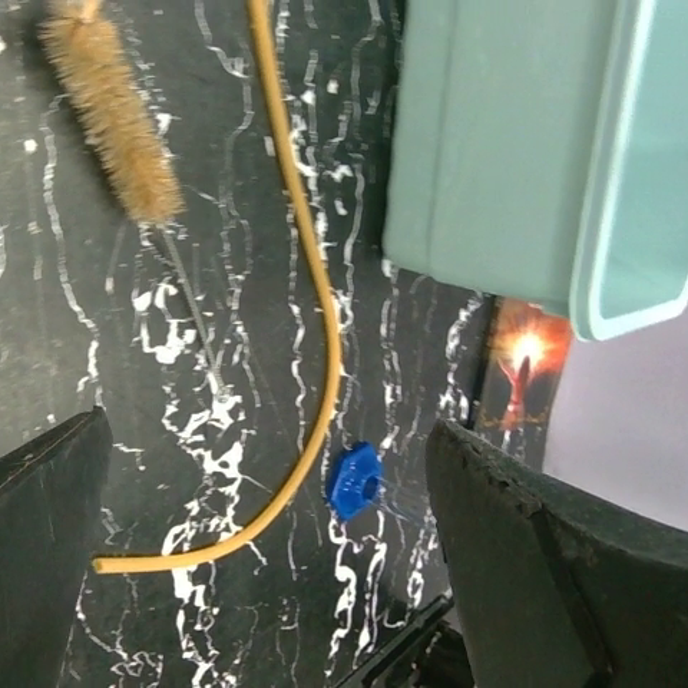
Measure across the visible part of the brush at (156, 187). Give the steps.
Real size ≈ 2.6 cm
Endpoints: (121, 205), (177, 178)
Size in the image = √((177 − 121)² + (205 − 178)²) = 62 px
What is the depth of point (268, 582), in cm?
40.4
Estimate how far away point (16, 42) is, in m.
0.225
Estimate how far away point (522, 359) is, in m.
0.592
